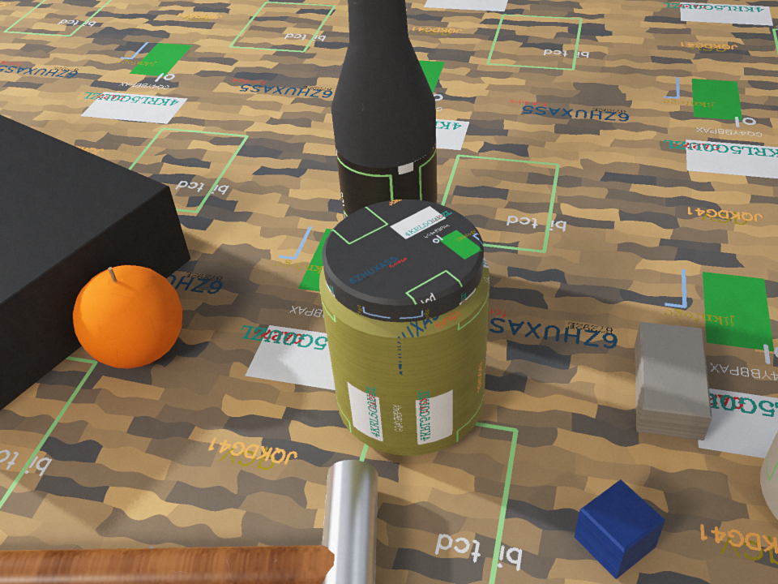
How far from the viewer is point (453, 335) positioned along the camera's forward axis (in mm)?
382

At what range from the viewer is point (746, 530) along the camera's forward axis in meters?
0.40

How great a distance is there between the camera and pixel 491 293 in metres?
0.54

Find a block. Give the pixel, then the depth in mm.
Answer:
(672,381), 446 mm

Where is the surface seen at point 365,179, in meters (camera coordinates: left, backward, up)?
(0.013, -0.458, 0.065)

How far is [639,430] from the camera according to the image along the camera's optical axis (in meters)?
0.45

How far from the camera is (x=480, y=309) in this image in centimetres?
39.1

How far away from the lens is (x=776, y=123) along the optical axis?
2.190 ft

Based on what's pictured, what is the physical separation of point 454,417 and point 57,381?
255 mm

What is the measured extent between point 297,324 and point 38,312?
0.519ft

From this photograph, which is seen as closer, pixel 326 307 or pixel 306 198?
pixel 326 307

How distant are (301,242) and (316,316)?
0.260 feet

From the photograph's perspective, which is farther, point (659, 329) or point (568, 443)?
point (659, 329)

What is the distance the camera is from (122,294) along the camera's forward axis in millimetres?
469

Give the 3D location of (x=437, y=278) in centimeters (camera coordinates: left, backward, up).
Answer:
(-2.3, -37.3, 0.6)

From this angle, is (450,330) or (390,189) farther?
(390,189)

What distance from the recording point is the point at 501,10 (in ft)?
2.80

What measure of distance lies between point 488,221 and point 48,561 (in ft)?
1.20
